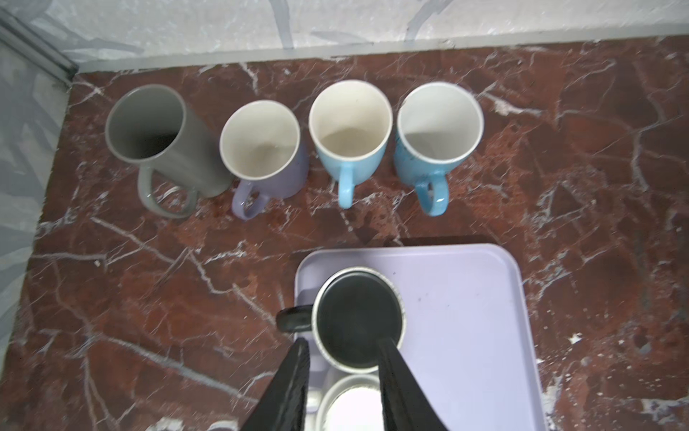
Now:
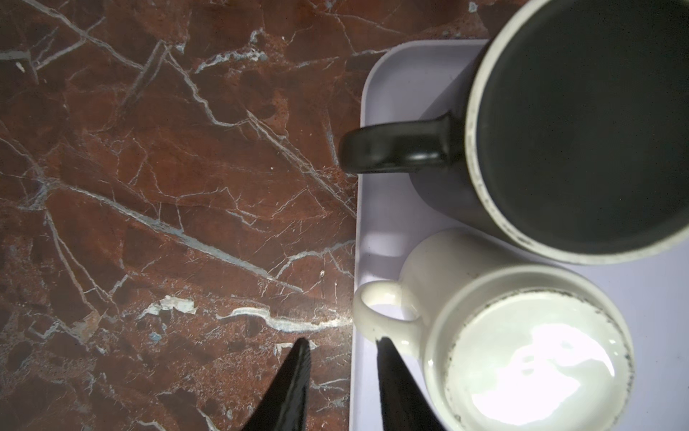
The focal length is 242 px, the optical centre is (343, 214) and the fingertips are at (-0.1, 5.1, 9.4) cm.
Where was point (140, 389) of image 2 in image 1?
out of view
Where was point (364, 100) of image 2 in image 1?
[297, 278]
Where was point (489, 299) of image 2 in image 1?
[338, 393]
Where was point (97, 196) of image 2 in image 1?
[126, 343]
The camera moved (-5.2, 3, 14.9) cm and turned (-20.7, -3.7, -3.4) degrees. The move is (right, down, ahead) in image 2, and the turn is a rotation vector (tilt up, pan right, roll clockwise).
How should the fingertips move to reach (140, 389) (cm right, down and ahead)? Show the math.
Match in image 1: out of view, so can't triangulate
Estimated depth ≈ 21.7 cm
Right of the camera ≈ -18.3 cm
Down from the camera ≈ 14.7 cm
Offset = (right, down, depth) - fingertips = (-18.3, 14.7, 21.7) - (-0.1, 5.1, 9.4) = (-18.2, 9.6, 12.3) cm
Between the fingers? no
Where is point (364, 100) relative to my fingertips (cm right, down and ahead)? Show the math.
Match in image 1: (297, 278)
Lens distortion: small, but non-square pixels can throw off triangulation
Estimated depth ≈ 15.6 cm
Right of the camera ≈ 1.4 cm
Down from the camera ≈ -6.9 cm
Offset = (right, down, depth) - fingertips = (1.4, -6.9, 15.6) - (-0.1, 5.1, 9.4) = (1.5, -12.0, 6.2) cm
Between the fingers? no
